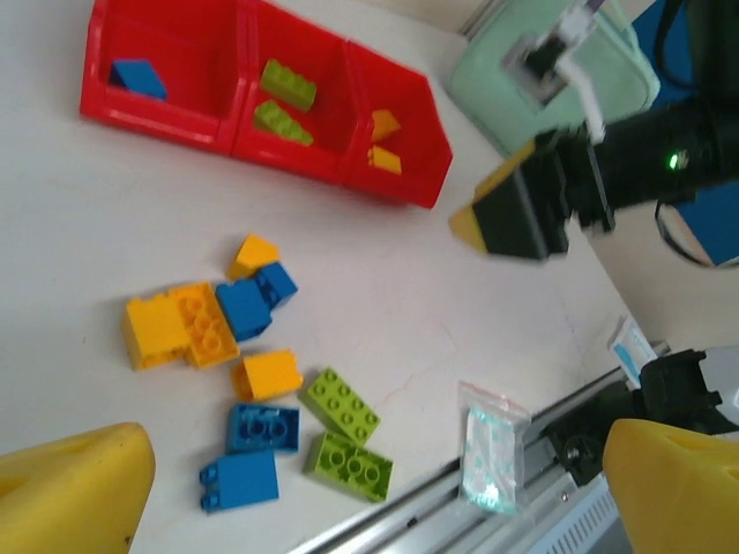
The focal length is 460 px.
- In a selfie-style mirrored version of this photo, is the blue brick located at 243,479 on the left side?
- No
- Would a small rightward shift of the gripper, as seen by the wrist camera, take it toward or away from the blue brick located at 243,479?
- Away from
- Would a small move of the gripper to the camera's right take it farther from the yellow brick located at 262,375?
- Yes
